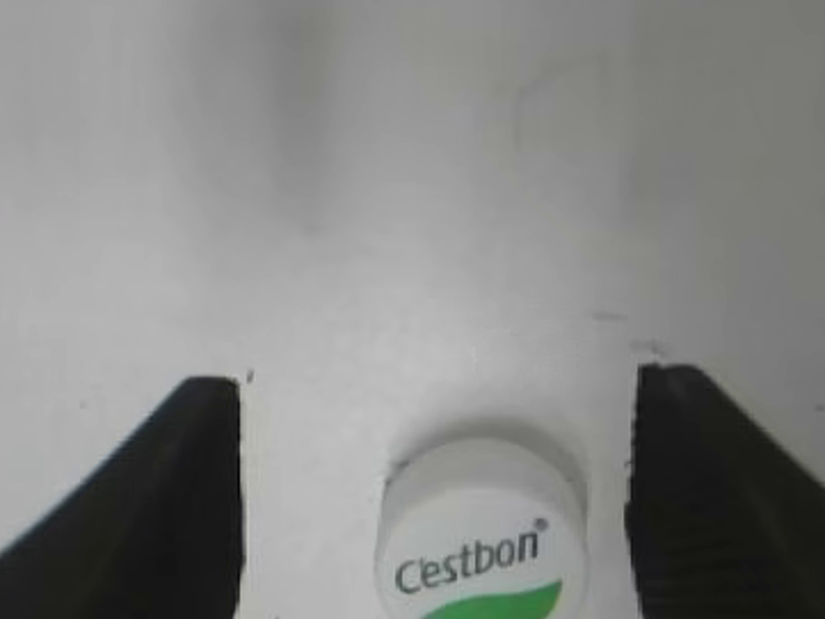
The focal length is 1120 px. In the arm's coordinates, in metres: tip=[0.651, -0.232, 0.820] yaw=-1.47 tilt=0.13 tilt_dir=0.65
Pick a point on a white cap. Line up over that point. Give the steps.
White cap: pixel (483, 549)
Where the gripper would land: (452, 331)
Error right in the image ≈ 0.005 m
Error up in the image ≈ -0.029 m
Image right, in the arm's axes = (cos(yaw), sin(yaw)) = (cos(-1.47), sin(-1.47)) = (0.101, -0.995)
Image up, in the arm's axes = (-sin(yaw), cos(yaw)) = (0.995, 0.101)
Move = error right × image right + error up × image up = 0.005 × (0.101, -0.995) + (-0.029) × (0.995, 0.101) = (-0.028, -0.008) m
Target = tip + move = (0.651, -0.232) + (-0.028, -0.008) = (0.623, -0.240) m
Length of the move = √((-0.028)² + (-0.008)²) = 0.029 m
Lined up before the move (within 0.02 m)? 0.029 ≥ 0.02, so no
